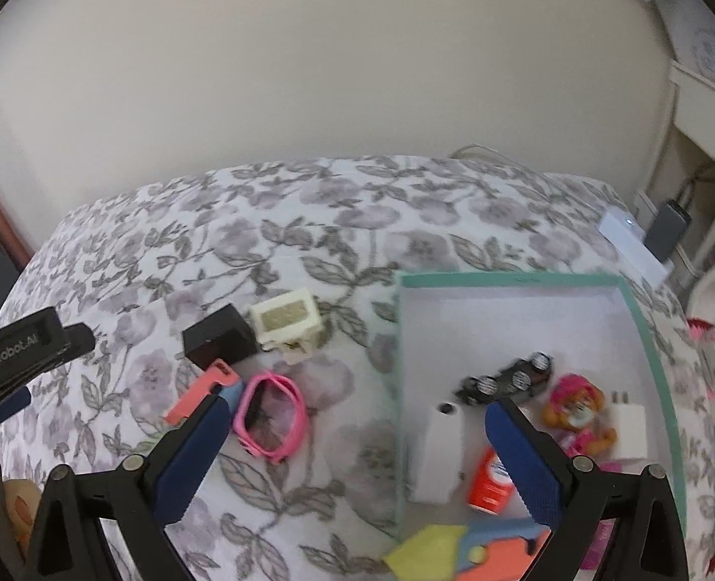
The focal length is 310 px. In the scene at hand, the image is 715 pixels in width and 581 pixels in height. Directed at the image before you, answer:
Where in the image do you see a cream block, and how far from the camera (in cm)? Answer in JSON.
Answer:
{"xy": [289, 322], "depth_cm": 23.6}

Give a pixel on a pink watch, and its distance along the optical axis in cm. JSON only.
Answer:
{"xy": [272, 416], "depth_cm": 20.9}

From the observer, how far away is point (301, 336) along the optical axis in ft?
0.74

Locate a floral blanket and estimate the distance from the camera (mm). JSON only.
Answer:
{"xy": [329, 214], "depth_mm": 350}

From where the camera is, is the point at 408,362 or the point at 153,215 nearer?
the point at 408,362

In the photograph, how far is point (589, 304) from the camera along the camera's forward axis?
236mm

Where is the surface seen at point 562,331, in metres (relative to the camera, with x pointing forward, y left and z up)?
(0.223, -0.178, -0.033)

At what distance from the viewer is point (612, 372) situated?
191 millimetres

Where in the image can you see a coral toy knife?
(198, 395)

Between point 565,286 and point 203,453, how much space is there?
0.29 meters

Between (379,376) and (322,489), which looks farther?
(379,376)

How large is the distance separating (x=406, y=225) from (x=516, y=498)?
27.6cm

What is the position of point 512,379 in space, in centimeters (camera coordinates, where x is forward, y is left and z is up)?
(17.5, -10.0, -5.6)

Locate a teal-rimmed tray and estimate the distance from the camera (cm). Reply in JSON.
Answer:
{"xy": [509, 278], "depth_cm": 23.8}

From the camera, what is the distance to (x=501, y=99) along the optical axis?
358mm

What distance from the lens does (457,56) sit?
325 mm

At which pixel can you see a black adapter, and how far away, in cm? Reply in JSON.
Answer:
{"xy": [219, 338], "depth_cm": 21.3}

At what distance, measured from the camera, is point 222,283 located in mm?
295

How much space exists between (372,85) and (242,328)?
0.38 meters

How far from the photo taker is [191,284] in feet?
0.99

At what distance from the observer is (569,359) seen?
0.21 m

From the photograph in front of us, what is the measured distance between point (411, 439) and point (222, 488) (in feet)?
0.47
